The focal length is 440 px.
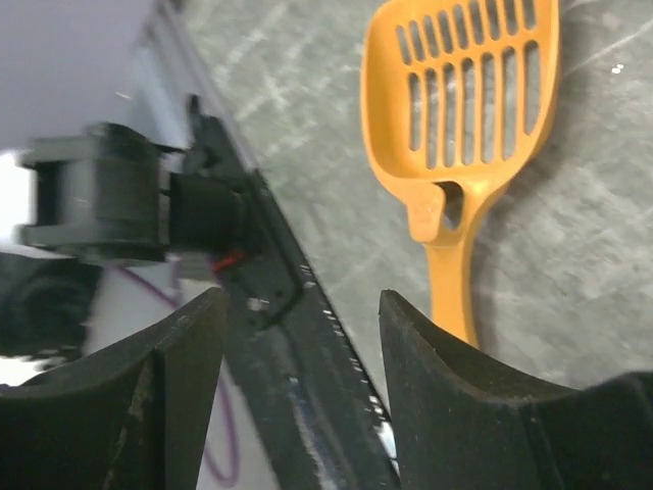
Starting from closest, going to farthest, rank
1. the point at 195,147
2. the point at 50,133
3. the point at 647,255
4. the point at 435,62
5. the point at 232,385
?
the point at 647,255, the point at 435,62, the point at 232,385, the point at 195,147, the point at 50,133

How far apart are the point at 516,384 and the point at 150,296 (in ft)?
1.544

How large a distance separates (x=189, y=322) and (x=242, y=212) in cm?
25.2

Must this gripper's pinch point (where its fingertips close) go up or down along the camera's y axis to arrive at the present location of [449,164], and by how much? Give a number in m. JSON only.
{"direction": "up", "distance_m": 0.063}

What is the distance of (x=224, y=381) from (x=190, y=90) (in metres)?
0.286

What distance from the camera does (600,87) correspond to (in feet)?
0.660

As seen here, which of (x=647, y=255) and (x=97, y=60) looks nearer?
(x=647, y=255)

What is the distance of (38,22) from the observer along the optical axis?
45.5 centimetres

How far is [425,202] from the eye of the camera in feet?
0.690

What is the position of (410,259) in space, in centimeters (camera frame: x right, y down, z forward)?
(5.0, 0.9, 26.5)

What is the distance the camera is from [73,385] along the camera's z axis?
68mm

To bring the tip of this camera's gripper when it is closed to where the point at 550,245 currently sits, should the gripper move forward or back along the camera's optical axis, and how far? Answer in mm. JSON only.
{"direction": "forward", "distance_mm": 64}

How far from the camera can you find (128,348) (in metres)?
0.092

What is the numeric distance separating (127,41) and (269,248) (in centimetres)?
35.4

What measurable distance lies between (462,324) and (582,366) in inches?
2.15

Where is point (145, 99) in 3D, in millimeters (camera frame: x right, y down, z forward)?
(-212, -170, 512)

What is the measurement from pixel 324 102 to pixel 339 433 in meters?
0.229

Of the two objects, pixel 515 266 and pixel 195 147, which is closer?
pixel 515 266

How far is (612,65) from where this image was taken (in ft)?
0.650

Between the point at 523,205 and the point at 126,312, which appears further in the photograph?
the point at 126,312

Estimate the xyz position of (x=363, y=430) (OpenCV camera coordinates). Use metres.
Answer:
(0.024, 0.118, 0.282)

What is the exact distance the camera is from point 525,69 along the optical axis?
22.3 cm

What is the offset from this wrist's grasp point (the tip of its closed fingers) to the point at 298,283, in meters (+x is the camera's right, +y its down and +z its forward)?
(-0.012, 0.010, 0.173)

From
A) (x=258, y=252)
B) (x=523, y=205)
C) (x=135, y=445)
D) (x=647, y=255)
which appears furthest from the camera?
(x=258, y=252)

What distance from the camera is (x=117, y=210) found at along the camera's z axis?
264 millimetres

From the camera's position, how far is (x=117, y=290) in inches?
21.44

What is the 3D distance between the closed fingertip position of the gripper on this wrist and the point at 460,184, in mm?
110
